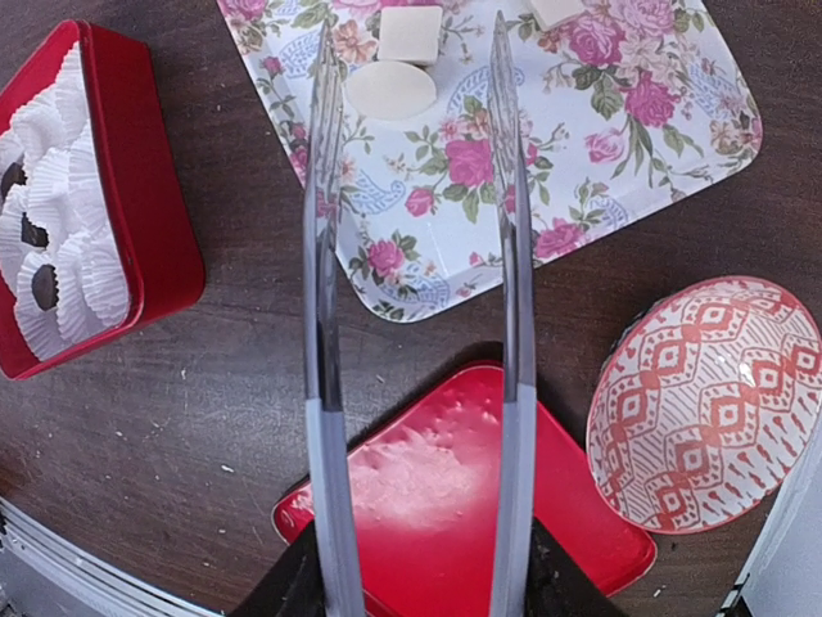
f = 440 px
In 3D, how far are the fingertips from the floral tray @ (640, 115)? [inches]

7.6

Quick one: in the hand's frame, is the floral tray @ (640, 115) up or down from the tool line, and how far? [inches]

up: 3.9

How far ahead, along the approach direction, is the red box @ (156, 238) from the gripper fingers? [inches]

5.0

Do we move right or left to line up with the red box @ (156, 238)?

left

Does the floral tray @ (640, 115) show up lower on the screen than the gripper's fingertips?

No.

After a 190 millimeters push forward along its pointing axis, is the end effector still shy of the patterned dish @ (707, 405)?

No.

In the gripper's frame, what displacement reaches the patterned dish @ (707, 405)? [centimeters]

right: 14.6, down: 3.4 and forward: 8.7

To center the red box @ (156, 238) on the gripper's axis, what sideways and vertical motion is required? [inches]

left: 5.3 and up: 1.6

